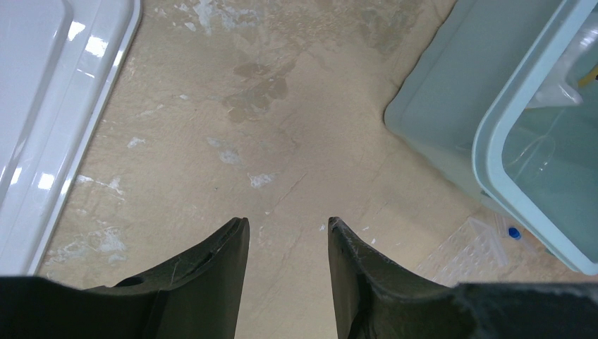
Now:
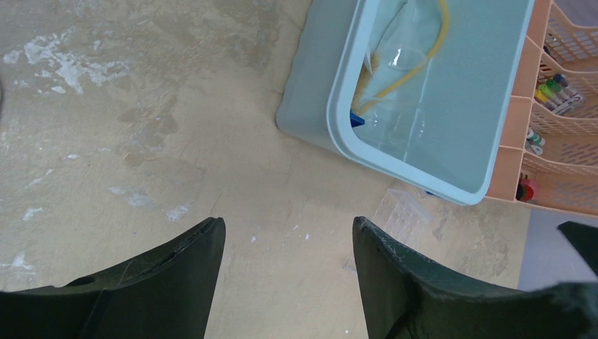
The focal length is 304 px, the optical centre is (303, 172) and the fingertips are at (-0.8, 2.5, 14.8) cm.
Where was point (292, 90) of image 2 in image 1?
[418, 87]
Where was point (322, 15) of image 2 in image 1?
[478, 11]
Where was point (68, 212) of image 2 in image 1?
[165, 151]
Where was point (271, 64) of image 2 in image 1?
[398, 51]
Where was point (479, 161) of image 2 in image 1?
out of view
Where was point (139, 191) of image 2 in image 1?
[233, 148]
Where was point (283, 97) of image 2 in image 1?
[399, 90]
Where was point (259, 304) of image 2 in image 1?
[306, 292]
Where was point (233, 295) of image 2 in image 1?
[286, 276]
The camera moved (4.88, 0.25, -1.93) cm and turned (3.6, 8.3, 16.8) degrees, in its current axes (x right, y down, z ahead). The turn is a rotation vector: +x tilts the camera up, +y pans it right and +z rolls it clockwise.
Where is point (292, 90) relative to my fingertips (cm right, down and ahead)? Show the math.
Match in image 1: (418, 87)
Lens distortion: small
Without the rotation = (418, 87) rotated by (-3.6, -8.3, -16.8) degrees = (344, 88)
Disparity in x = 344 - 292 = 52 px
Pixels from centre = 344 - 303 = 41 px
Depth = (focal length * move right - pixels from centre * move ahead) / disparity = (304 * 4.88 - 41 * (-1.93)) / 52 = (1483.52 - (-79.13)) / 52 = 1562.65 / 52 = 30.1 cm
Right of the camera = (x - centre x) * depth / focal length = (292 - 303) * 30.1 / 304 = -1.1 cm
Down from the camera = (y - centre y) * depth / focal length = (90 - 172) * 30.1 / 304 = -8.1 cm
From the fingertips = (right, down, depth) - fingertips = (-1.1, -8.1, 30.1) - (-0.8, 2.5, 14.8) = (-0.3, -10.6, 15.3) cm
Between the fingers? no
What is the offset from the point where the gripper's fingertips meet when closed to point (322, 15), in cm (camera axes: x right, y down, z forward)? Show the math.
Match in image 1: (478, 11)
Lens distortion: small
Without the rotation = (478, 11) rotated by (-3.6, -8.3, -16.8) degrees = (374, 9)
Disparity in x = 374 - 322 = 52 px
Pixels from centre = 374 - 303 = 71 px
Depth = (focal length * move right - pixels from centre * move ahead) / disparity = (304 * 4.88 - 71 * (-1.93)) / 52 = (1483.52 - (-137.03)) / 52 = 1620.55 / 52 = 31.2 cm
Right of the camera = (x - centre x) * depth / focal length = (322 - 303) * 31.2 / 304 = 1.9 cm
Down from the camera = (y - centre y) * depth / focal length = (15 - 172) * 31.2 / 304 = -16.1 cm
From the fingertips = (right, down, depth) - fingertips = (1.9, -16.1, 31.2) - (-0.8, 2.5, 14.8) = (2.7, -18.6, 16.4) cm
Between the fingers? no
